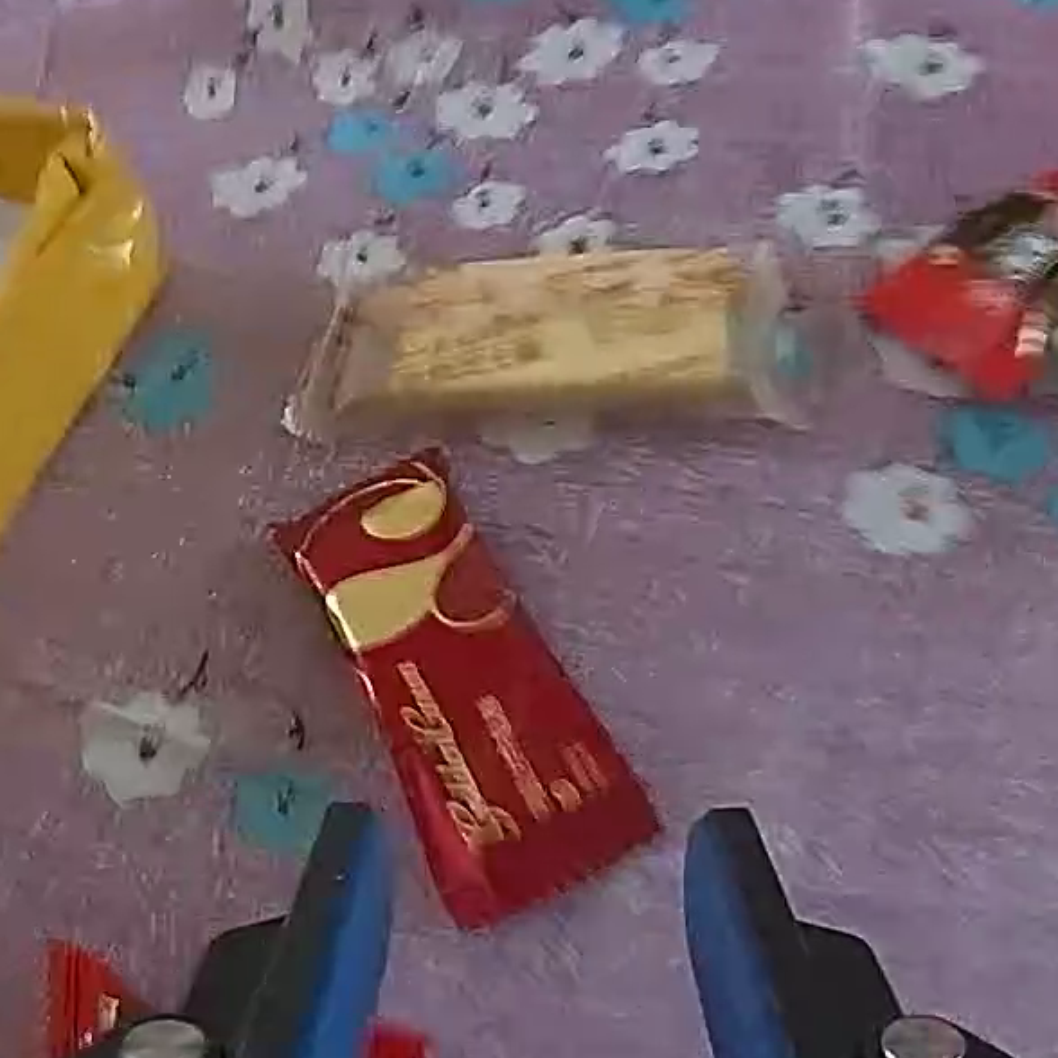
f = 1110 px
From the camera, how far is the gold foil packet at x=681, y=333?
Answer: 8 in
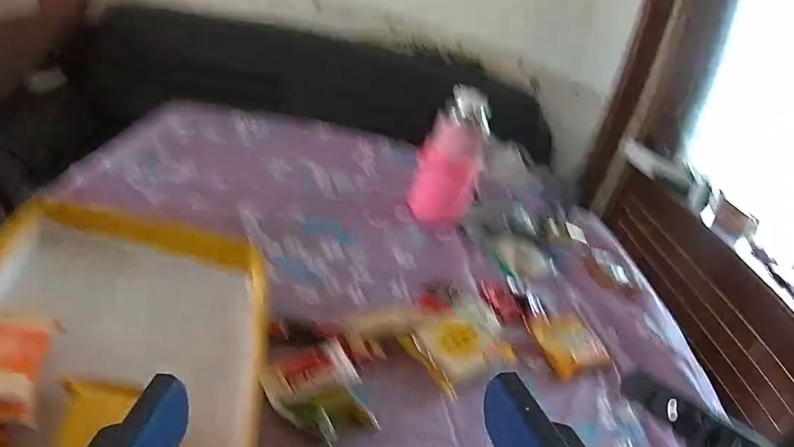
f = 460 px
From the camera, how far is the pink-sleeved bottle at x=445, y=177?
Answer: 23 in
